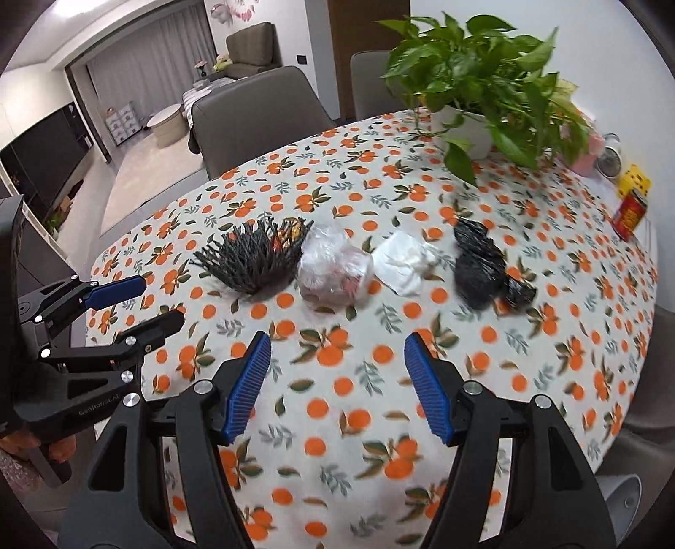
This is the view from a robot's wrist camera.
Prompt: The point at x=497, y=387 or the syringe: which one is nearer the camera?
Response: Syringe not found.

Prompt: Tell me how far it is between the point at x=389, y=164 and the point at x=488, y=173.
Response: 0.198 metres.

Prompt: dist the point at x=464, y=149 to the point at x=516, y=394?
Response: 0.304 metres.

